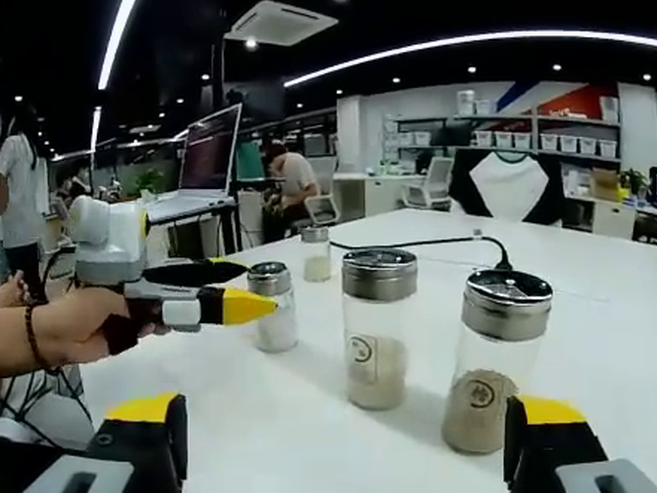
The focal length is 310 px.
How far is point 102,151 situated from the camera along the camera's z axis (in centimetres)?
334.3

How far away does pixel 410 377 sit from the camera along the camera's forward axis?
261 millimetres

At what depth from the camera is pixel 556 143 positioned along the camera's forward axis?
359.0cm

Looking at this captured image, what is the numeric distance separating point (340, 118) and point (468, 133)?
3357mm

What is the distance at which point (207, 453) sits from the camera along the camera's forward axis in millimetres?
182

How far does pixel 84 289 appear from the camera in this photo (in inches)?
7.98

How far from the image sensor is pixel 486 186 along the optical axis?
108.3cm

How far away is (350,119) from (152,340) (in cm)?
633.5

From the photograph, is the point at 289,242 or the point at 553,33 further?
the point at 553,33

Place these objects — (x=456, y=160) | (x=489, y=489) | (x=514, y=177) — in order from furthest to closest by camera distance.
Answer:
(x=456, y=160) → (x=514, y=177) → (x=489, y=489)

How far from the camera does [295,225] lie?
249.7cm

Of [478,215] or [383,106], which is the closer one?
[478,215]

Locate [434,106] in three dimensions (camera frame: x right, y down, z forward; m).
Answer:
(1.953, -2.665, 5.277)

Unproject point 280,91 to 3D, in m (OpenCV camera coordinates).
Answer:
(-0.345, -1.090, 2.008)

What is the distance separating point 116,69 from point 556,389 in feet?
15.96

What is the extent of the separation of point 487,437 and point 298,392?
16.2 centimetres

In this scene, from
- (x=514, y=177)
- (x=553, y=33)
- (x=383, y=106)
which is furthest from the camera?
(x=383, y=106)

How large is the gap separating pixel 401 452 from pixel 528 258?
54.6 cm

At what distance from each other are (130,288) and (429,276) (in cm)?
43.9

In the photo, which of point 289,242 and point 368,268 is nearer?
point 368,268

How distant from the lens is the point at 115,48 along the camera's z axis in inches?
89.65

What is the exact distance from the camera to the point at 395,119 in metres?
5.78

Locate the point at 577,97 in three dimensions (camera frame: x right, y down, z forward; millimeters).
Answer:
(3803, -2391, 3325)
